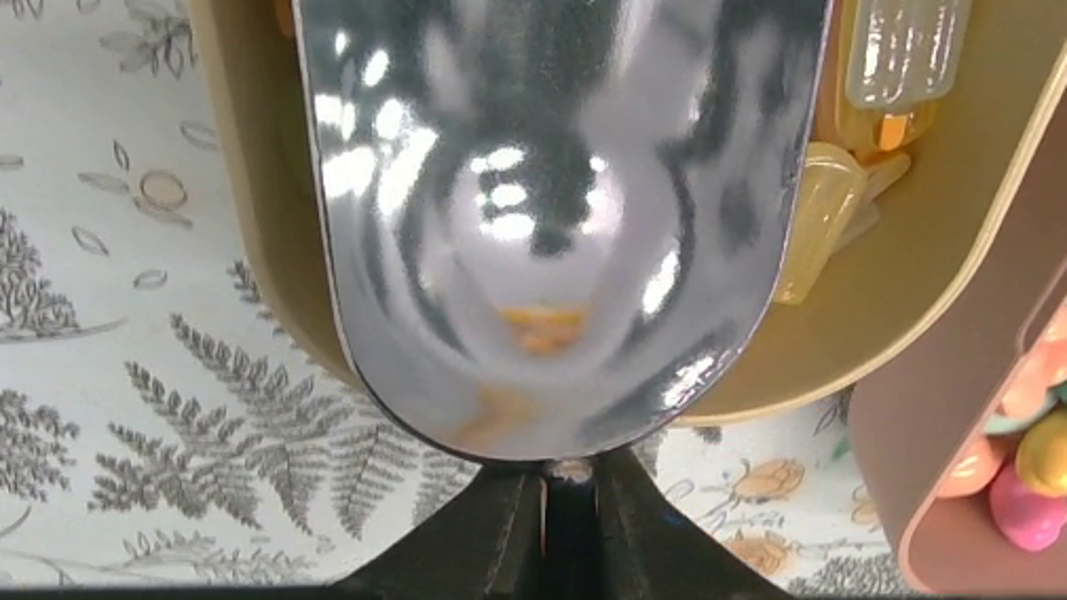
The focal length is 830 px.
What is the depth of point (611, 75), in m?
0.09
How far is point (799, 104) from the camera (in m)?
0.10
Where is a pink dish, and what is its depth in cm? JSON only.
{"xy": [934, 489], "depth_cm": 15.7}
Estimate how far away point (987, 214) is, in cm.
10.9
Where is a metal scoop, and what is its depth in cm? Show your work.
Position in the image: (554, 129)
Edges: (315, 148), (801, 148)
Span in pixels = 801 - 315 = 486 px
Actual span ≈ 5.5 cm
Distance = focal length · actual span / span in pixels = 830 · 5.5 / 486 = 9.4 cm
